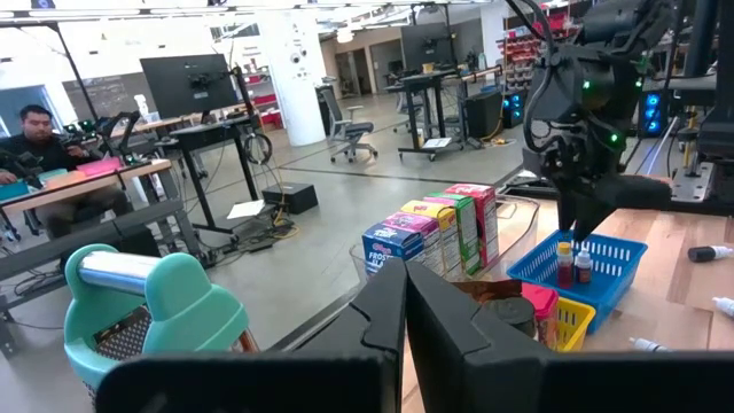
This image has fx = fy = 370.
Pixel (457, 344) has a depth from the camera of 62 millimeters.
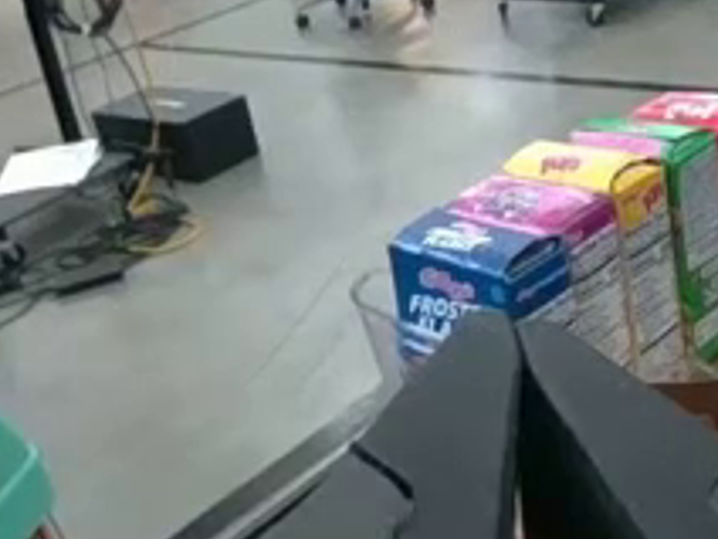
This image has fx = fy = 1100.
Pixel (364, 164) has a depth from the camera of 2804 millimeters.
